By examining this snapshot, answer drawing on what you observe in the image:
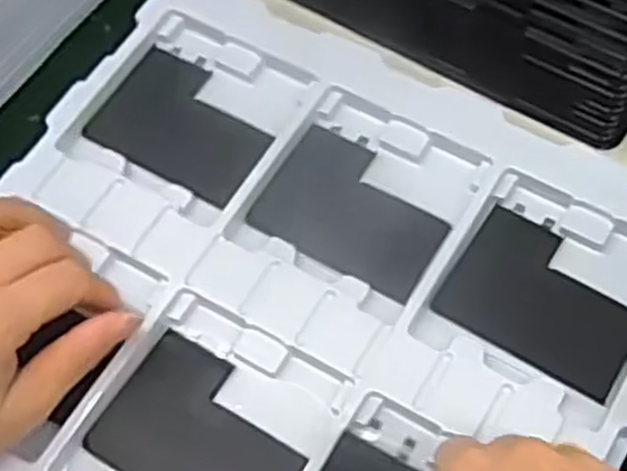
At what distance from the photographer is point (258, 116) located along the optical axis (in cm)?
43.5

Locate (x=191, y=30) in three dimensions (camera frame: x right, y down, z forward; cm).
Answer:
(-6.3, -10.7, 47.2)

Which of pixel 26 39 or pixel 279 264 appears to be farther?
pixel 26 39

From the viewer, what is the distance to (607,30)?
38.8cm

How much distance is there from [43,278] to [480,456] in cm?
18.9

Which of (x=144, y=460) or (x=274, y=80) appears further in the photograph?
(x=274, y=80)

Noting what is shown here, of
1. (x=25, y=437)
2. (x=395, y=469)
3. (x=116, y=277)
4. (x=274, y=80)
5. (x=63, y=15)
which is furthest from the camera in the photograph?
(x=63, y=15)

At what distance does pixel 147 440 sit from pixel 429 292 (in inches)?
5.55

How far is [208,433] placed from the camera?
365 millimetres

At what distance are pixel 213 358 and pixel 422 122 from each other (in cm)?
15.4

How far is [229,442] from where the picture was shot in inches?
14.24

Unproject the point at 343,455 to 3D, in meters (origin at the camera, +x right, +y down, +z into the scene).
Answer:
(0.012, 0.088, 0.331)

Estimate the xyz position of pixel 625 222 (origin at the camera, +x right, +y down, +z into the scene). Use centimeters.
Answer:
(14.6, -0.6, 38.7)

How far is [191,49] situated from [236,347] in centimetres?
17.4

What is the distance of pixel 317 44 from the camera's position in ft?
1.464

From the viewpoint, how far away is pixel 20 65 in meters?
0.496

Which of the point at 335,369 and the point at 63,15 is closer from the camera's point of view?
the point at 335,369

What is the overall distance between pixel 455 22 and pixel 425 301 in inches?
6.12

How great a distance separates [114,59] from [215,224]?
11.6 centimetres

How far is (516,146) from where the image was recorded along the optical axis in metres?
0.409

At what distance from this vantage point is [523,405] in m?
0.349

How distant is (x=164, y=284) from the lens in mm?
395

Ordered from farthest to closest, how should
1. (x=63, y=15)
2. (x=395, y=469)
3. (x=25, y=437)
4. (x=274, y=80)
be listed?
(x=63, y=15) > (x=274, y=80) > (x=25, y=437) > (x=395, y=469)
